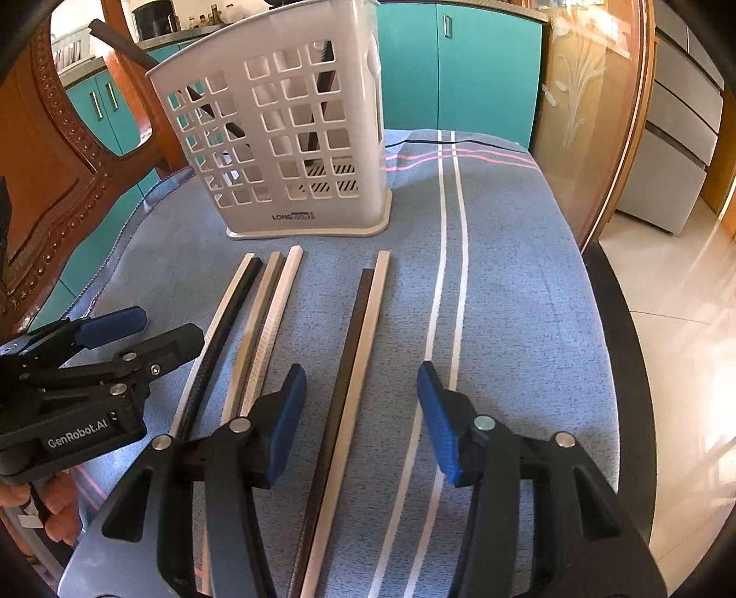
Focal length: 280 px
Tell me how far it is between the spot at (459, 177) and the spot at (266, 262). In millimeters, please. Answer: The distance of the spot at (459, 177) from the spot at (266, 262) is about 159 millimeters.
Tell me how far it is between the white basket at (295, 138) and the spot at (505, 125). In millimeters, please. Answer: The distance of the white basket at (295, 138) from the spot at (505, 125) is about 1177 millimeters.
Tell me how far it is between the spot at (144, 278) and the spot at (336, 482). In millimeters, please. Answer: The distance of the spot at (144, 278) from the spot at (336, 482) is about 215 millimeters.
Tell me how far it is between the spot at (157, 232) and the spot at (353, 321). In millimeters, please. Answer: The distance of the spot at (157, 232) from the spot at (353, 321) is about 219 millimeters.
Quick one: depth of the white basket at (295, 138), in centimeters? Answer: The white basket at (295, 138) appears at a camera distance of 13.7 centimeters.
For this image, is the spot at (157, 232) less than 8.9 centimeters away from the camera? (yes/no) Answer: no
